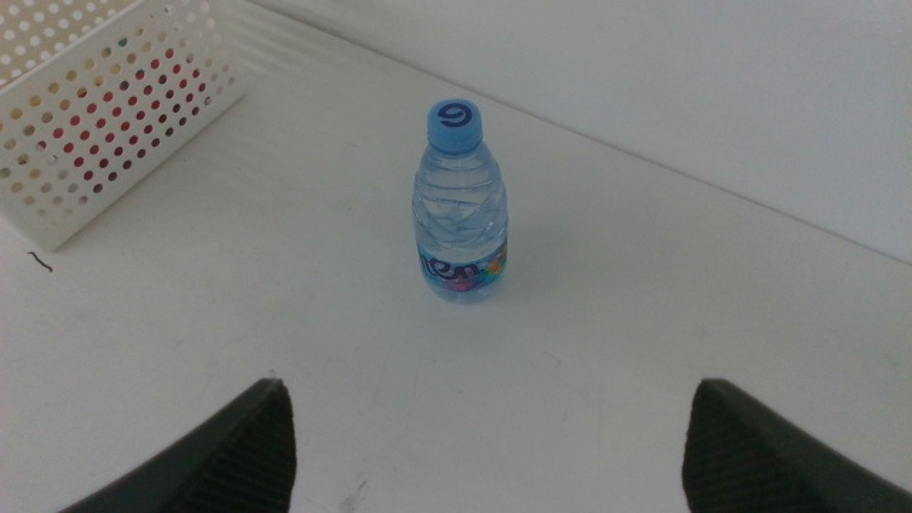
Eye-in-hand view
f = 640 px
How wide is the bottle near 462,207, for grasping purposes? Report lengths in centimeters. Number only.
6.0

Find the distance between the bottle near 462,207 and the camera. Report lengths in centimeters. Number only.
39.4

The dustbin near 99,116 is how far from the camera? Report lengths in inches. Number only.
19.2

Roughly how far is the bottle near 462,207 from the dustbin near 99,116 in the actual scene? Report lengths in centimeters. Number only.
29.7

